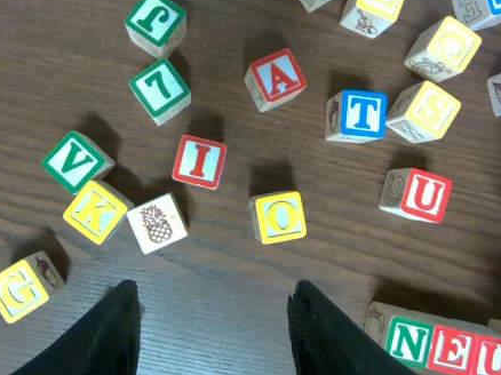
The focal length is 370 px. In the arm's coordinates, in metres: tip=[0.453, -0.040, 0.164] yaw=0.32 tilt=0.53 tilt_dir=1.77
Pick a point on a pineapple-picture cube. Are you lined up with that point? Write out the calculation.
Pineapple-picture cube: at (154, 217)
Where the gripper would land: (192, 235)
Offset right in the picture ~ -0.025 m
Offset up in the picture ~ 0.015 m
Picture right, in the arm's axes = (cos(yaw), sin(yaw)) = (cos(0.32), sin(0.32)) = (0.949, 0.315)
Picture up, in the arm's axes = (-sin(yaw), cos(yaw)) = (-0.315, 0.949)
Move = offset right * picture right + offset up * picture up = -0.025 * (0.949, 0.315) + 0.015 * (-0.315, 0.949) = (-0.028, 0.006) m
Goal = tip + move = (0.453, -0.040) + (-0.028, 0.006) = (0.425, -0.034) m
Distance to move = sqrt((-0.028)**2 + 0.006**2) = 0.029 m
Lined up (within 0.02 m)? 0.029 >= 0.02, so no
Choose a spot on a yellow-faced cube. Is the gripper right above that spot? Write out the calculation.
Yellow-faced cube: at (276, 208)
Where the gripper would land: (192, 235)
Offset right in the picture ~ 0.052 m
Offset up in the picture ~ 0.021 m
Picture right, in the arm's axes = (cos(yaw), sin(yaw)) = (cos(0.32), sin(0.32)) = (0.949, 0.315)
Picture up, in the arm's axes = (-sin(yaw), cos(yaw)) = (-0.315, 0.949)
Move = offset right * picture right + offset up * picture up = 0.052 * (0.949, 0.315) + 0.021 * (-0.315, 0.949) = (0.043, 0.036) m
Goal = tip + move = (0.453, -0.040) + (0.043, 0.036) = (0.496, -0.004) m
Distance to move = sqrt(0.043**2 + 0.036**2) = 0.056 m
Lined up (within 0.02 m)? 0.056 >= 0.02, so no
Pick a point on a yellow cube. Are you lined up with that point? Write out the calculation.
Yellow cube: at (427, 108)
Where the gripper would land: (192, 235)
Offset right in the picture ~ 0.154 m
Offset up in the picture ~ 0.088 m
Picture right, in the arm's axes = (cos(yaw), sin(yaw)) = (cos(0.32), sin(0.32)) = (0.949, 0.315)
Picture up, in the arm's axes = (-sin(yaw), cos(yaw)) = (-0.315, 0.949)
Move = offset right * picture right + offset up * picture up = 0.154 * (0.949, 0.315) + 0.088 * (-0.315, 0.949) = (0.118, 0.132) m
Goal = tip + move = (0.453, -0.040) + (0.118, 0.132) = (0.571, 0.092) m
Distance to move = sqrt(0.118**2 + 0.132**2) = 0.177 m
Lined up (within 0.02 m)? 0.177 >= 0.02, so no
